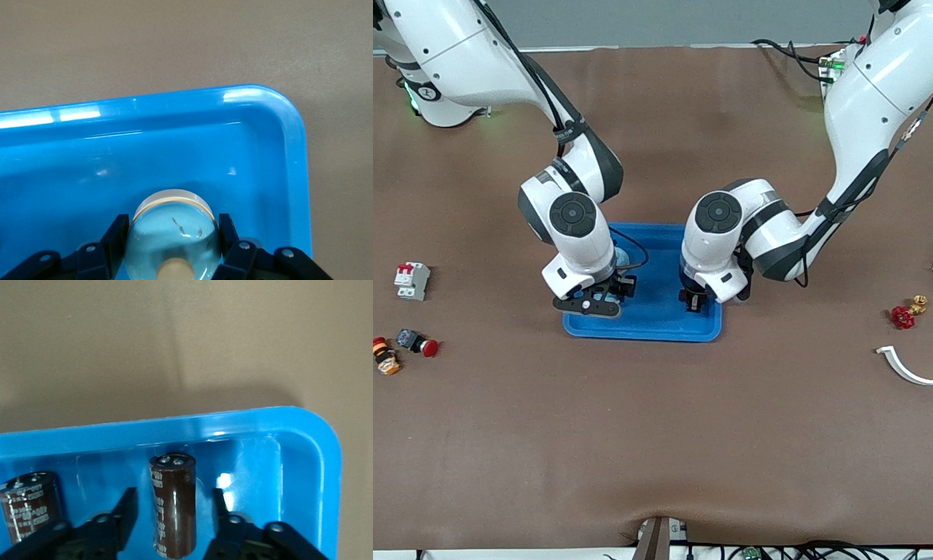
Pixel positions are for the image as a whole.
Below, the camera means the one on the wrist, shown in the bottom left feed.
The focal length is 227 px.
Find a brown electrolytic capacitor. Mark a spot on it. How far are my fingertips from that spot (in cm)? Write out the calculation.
Where the fingertips would meet: at (174, 507), depth ≈ 16.4 cm
Brown electrolytic capacitor: at (173, 513), depth ≈ 13.0 cm
Forward = object depth − fingertip depth = 13.0 − 16.4 = -3.4 cm
Right of the fingertips ≈ 0.2 cm
Down from the fingertips ≈ -0.9 cm
Total distance = √(forward² + right² + down²) = √((-3.4)² + 0.2² + (-0.9)²) = 3.5 cm
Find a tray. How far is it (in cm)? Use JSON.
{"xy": [233, 420], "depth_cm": 11.8}
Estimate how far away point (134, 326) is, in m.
0.141
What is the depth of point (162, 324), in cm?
14.1
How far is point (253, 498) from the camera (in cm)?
16.5
